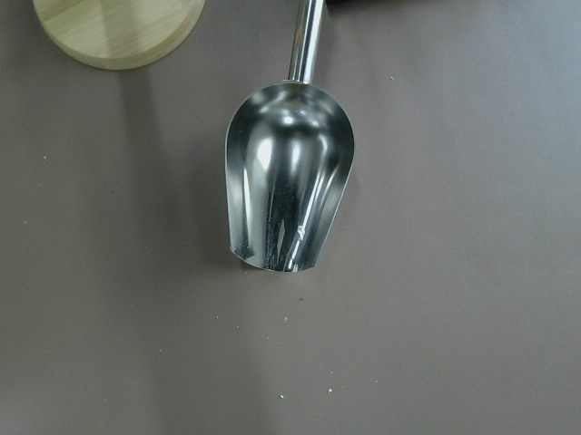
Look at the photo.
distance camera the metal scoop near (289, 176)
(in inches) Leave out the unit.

12.7

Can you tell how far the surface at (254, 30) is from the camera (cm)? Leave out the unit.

35.9

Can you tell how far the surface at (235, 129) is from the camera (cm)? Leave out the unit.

31.3

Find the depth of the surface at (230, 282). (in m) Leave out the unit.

0.349

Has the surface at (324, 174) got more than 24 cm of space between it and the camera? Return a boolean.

true

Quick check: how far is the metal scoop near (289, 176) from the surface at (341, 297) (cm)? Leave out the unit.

11.0

